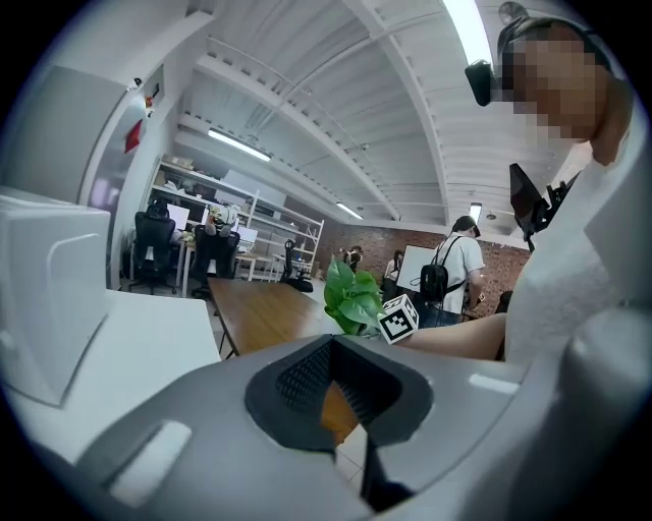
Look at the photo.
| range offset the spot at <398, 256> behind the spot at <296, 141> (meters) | 1.0 |
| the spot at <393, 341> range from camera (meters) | 0.3 |
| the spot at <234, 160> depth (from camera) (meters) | 2.7 |
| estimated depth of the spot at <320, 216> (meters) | 5.1 |
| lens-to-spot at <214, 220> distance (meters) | 1.3 |
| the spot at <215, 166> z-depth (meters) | 2.9 |
